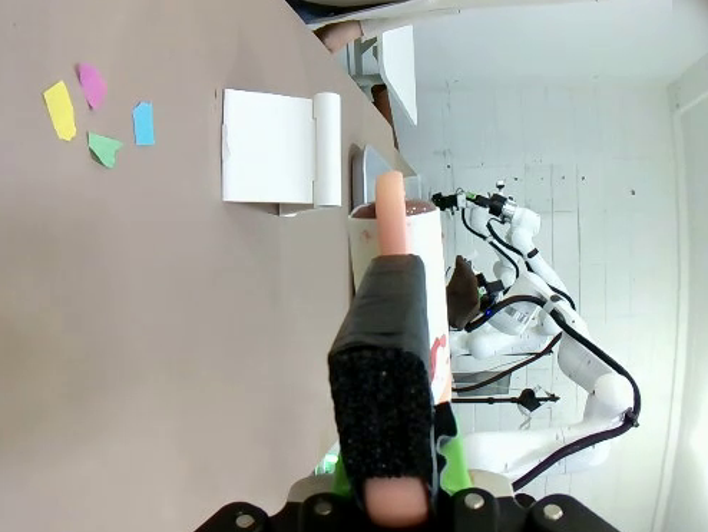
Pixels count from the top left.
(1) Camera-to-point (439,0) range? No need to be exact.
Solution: about 747 mm
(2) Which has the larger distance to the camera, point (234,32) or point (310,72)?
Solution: point (310,72)
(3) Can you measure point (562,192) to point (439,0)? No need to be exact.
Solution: about 3667 mm
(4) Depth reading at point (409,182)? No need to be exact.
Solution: about 2349 mm
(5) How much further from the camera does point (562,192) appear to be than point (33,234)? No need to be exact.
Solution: about 3808 mm
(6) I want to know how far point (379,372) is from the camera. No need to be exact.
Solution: about 90 mm
